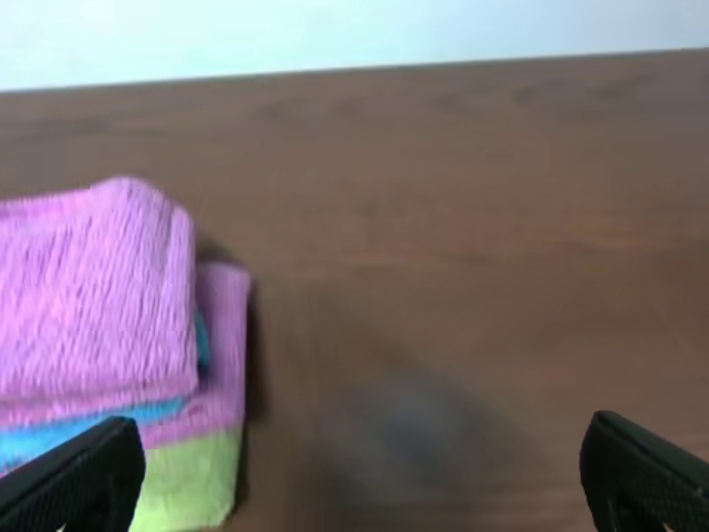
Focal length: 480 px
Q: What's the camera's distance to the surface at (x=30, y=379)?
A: 0.191 meters
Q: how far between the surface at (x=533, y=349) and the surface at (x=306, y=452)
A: 0.158 meters
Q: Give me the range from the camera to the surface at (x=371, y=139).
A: 0.488 meters
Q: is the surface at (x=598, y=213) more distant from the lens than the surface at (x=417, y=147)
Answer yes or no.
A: no
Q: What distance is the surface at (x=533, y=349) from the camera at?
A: 0.311 meters
